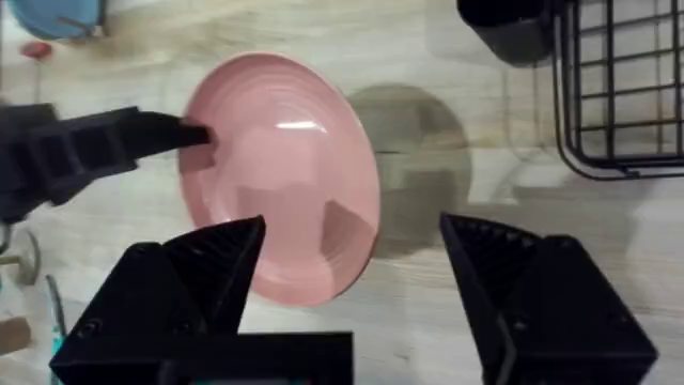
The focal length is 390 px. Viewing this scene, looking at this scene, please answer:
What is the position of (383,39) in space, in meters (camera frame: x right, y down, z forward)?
(0.039, -0.158, 0.416)

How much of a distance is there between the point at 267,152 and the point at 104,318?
0.18 m

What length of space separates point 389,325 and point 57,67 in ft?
2.33

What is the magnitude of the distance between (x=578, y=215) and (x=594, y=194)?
0.02 metres

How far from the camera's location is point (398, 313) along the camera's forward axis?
0.41m

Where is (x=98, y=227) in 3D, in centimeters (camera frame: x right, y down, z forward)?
(-39.7, 6.5, 62.5)

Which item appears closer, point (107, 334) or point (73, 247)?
point (107, 334)

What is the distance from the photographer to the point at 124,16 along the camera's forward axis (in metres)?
0.61

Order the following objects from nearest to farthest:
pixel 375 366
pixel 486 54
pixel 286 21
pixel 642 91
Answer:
pixel 642 91 → pixel 486 54 → pixel 375 366 → pixel 286 21

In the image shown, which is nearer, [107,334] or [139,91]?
[107,334]

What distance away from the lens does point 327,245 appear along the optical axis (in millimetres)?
267

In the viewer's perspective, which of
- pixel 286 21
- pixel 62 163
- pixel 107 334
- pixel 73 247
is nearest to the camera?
pixel 107 334

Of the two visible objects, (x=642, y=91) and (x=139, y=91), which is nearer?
(x=642, y=91)

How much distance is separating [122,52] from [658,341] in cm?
74.3

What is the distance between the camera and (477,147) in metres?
0.37

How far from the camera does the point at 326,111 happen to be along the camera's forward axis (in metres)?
0.25

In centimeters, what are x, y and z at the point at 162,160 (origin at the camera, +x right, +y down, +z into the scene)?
(-26.4, -3.7, 56.2)

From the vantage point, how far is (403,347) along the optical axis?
40.4cm

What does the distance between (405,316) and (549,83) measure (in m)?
0.26

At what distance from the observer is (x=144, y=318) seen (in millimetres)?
123

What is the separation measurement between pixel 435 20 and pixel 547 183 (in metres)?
0.19

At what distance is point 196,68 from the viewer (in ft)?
1.75

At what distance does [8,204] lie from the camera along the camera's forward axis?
23.2 cm
